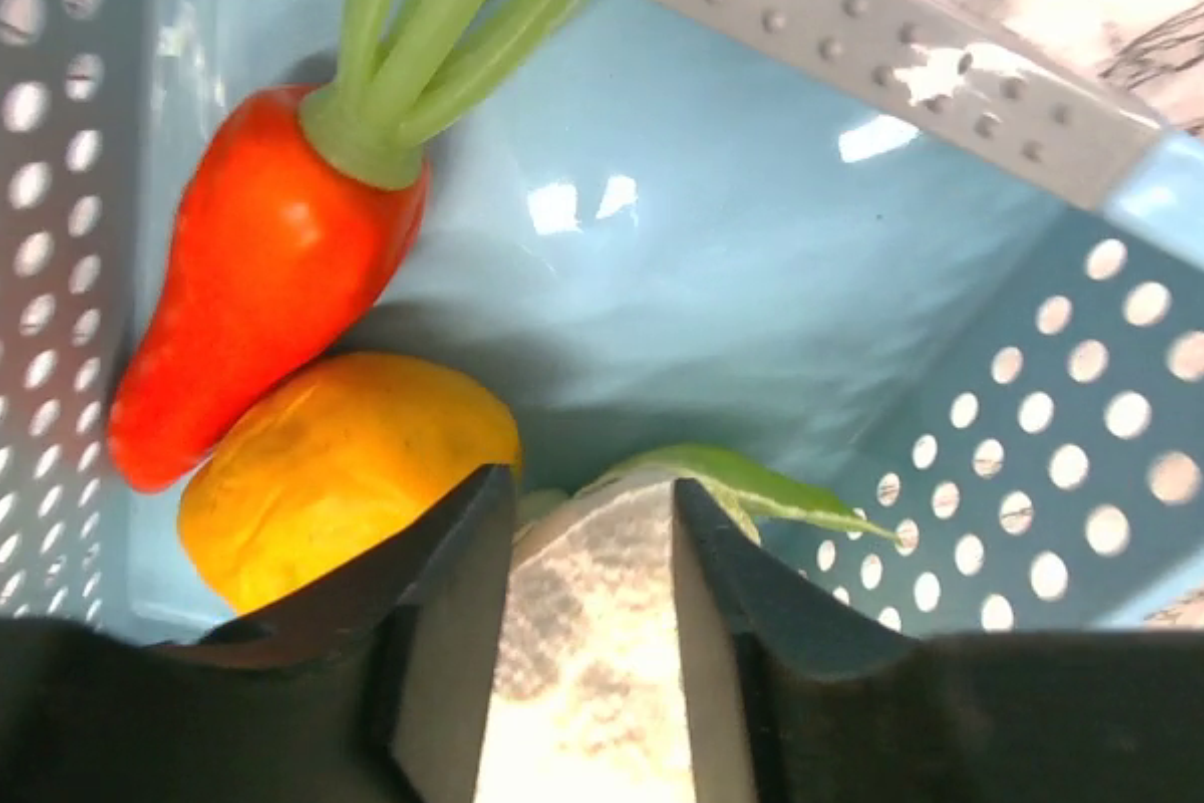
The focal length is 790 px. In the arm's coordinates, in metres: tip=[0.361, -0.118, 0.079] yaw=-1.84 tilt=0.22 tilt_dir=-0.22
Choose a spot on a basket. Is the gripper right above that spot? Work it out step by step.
Basket: pixel (789, 215)
Where the gripper would land: (596, 322)
Offset right in the image ≈ 0.045 m
Offset up in the image ≈ 0.030 m
Image right, in the arm's axes = (cos(yaw), sin(yaw)) = (cos(-1.84), sin(-1.84)) = (-0.266, -0.964)
Image up, in the arm's axes = (-sin(yaw), cos(yaw)) = (0.964, -0.266)
Move = offset right × image right + offset up × image up = 0.045 × (-0.266, -0.964) + 0.030 × (0.964, -0.266) = (0.017, -0.051) m
New position = tip + move = (0.361, -0.118) + (0.017, -0.051) = (0.378, -0.169) m
Length of the move = √(0.017² + (-0.051)²) = 0.054 m
Lined up (within 0.02 m)? 0.054 ≥ 0.02, so no
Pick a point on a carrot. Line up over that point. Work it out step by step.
Carrot: pixel (299, 215)
Where the gripper would land: (596, 322)
Offset right in the image ≈ -0.049 m
Offset up in the image ≈ 0.048 m
Image right, in the arm's axes = (cos(yaw), sin(yaw)) = (cos(-1.84), sin(-1.84)) = (-0.266, -0.964)
Image up, in the arm's axes = (-sin(yaw), cos(yaw)) = (0.964, -0.266)
Move = offset right × image right + offset up × image up = -0.049 × (-0.266, -0.964) + 0.048 × (0.964, -0.266) = (0.059, 0.034) m
New position = tip + move = (0.361, -0.118) + (0.059, 0.034) = (0.420, -0.084) m
Length of the move = √(0.059² + 0.034²) = 0.068 m
Lined up to begin with (within 0.02 m)? 0.068 ≥ 0.02, so no
